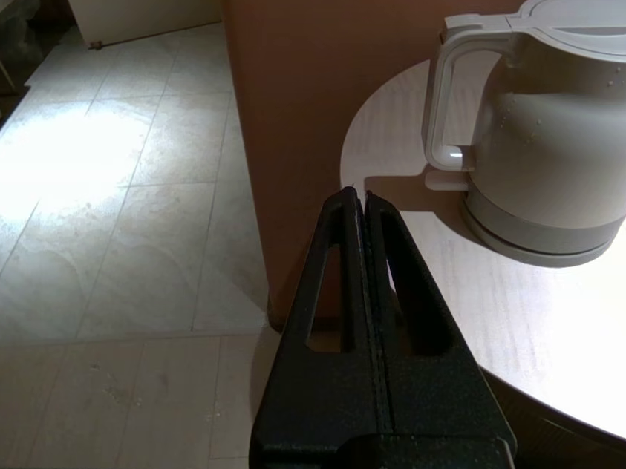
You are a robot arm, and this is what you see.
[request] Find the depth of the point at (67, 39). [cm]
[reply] I'd say 222.8 centimetres.
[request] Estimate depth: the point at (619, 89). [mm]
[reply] Depth: 309 millimetres.
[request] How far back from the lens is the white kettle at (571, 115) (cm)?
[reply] 32.8 centimetres or so.
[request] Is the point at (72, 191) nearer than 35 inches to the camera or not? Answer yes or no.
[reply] No
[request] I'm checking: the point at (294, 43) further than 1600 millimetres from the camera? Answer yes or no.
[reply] No
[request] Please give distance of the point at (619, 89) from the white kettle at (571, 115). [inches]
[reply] Just about 1.2 inches.
